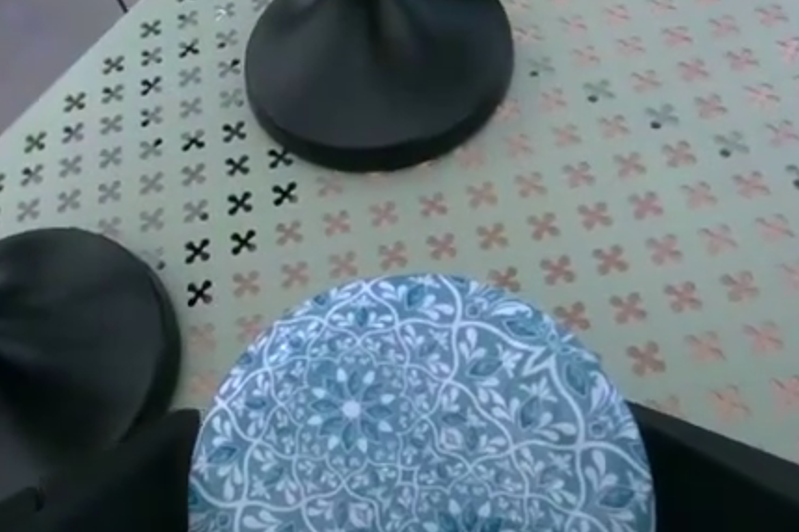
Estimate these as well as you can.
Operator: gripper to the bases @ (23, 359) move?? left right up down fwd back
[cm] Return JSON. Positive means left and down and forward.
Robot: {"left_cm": 7.2, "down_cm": -0.8, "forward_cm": 1.0}
